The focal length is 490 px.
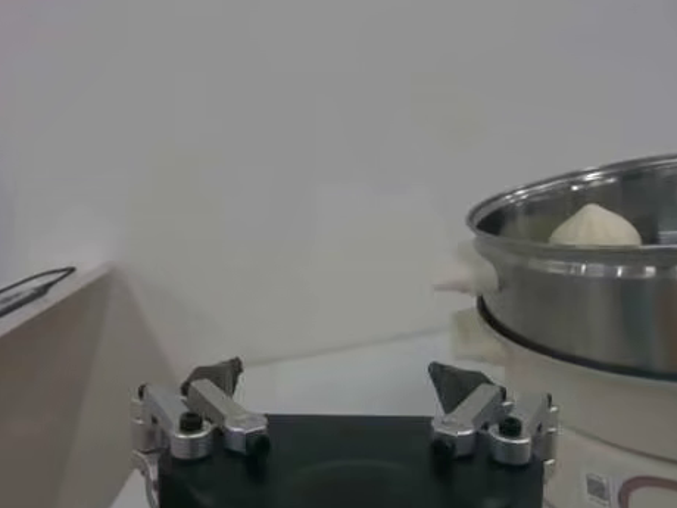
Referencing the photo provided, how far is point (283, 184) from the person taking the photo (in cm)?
66.9

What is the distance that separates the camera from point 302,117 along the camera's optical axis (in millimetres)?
648

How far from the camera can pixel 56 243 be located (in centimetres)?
69.3

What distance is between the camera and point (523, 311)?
0.312 meters

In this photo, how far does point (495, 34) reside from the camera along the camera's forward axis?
61.9cm

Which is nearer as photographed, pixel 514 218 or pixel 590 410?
pixel 590 410

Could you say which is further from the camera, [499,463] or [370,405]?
[370,405]

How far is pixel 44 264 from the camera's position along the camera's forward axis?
0.699 m

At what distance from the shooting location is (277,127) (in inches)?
25.64

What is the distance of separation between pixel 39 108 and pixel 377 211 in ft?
1.613

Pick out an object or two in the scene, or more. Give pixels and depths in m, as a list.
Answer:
- steamer (670,302): 0.242 m

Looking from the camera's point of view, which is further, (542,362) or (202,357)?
(202,357)

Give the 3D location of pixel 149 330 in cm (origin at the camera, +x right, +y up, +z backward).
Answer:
(-28.9, -11.6, -72.4)

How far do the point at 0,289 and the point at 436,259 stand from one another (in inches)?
23.58

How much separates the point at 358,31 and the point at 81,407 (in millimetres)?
703

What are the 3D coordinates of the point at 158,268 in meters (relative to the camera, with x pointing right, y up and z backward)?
(-0.266, -0.022, -0.700)

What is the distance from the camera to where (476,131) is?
0.647 meters

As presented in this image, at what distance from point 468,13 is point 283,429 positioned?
1.990 ft
